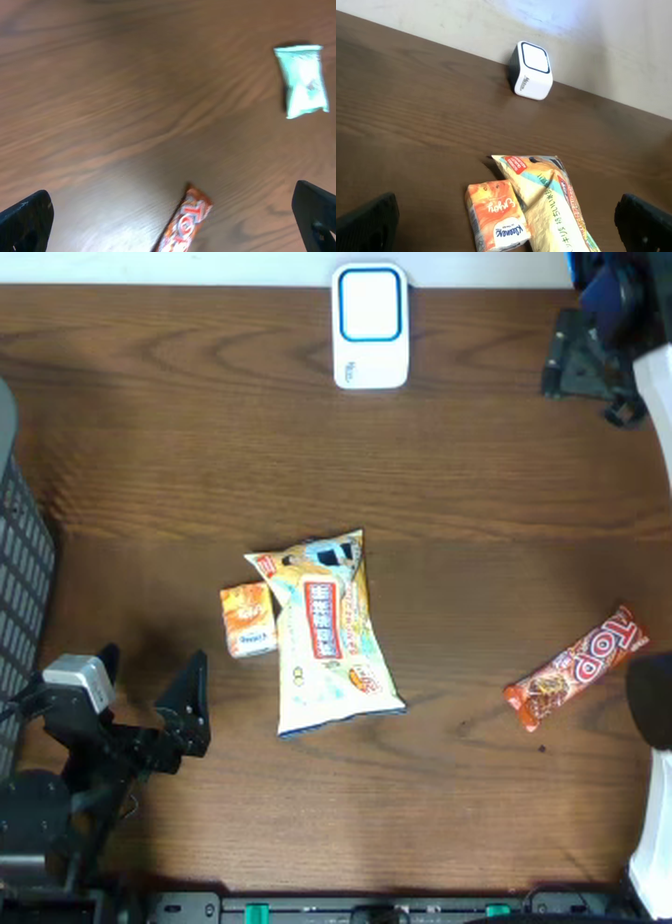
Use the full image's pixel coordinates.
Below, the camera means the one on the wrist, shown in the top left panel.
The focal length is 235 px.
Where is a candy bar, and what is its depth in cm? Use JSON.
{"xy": [183, 219], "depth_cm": 37.1}
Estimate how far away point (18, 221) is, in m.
0.07
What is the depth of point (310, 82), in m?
0.43
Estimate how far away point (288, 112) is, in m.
0.42
